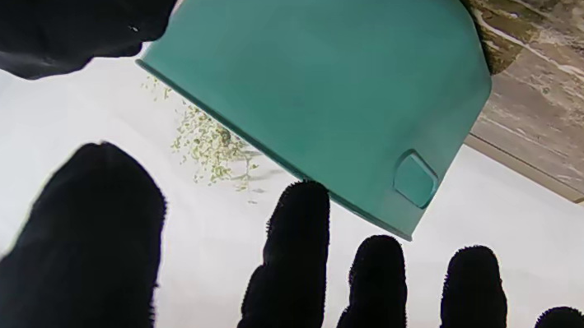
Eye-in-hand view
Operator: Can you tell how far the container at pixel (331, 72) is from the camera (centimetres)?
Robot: 27.0 cm.
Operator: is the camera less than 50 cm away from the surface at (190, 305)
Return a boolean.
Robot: false
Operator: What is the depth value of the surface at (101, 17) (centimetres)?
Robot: About 19.8 cm from the camera.
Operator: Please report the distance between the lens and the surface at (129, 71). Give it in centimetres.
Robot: The surface at (129, 71) sits about 93.0 cm away.
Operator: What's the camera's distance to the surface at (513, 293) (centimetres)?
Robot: 54.8 cm, roughly.
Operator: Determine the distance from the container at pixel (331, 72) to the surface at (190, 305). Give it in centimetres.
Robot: Roughly 56.7 cm.
